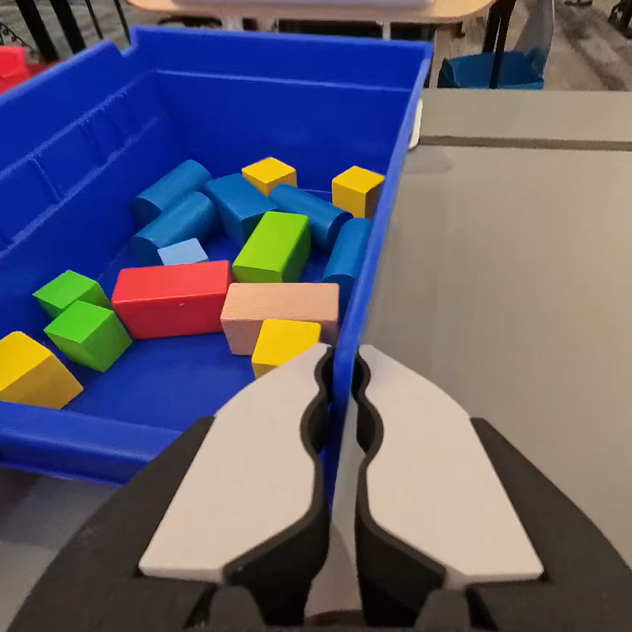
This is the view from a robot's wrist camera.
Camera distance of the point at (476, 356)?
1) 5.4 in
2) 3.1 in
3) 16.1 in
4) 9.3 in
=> 4) 9.3 in
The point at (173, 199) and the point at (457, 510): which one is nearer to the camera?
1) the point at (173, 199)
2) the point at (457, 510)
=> 2) the point at (457, 510)
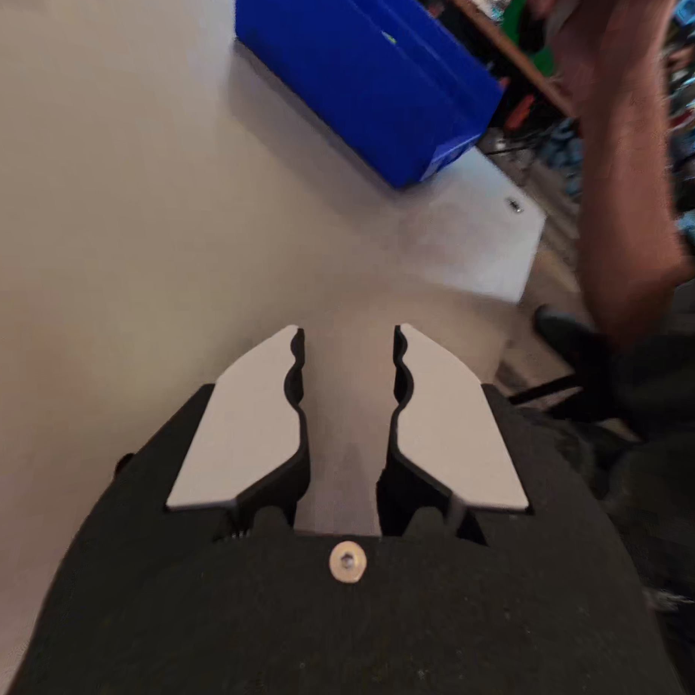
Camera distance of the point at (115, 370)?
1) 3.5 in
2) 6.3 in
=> 2) 6.3 in
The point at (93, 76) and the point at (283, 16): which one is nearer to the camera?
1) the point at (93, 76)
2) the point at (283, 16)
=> 1) the point at (93, 76)
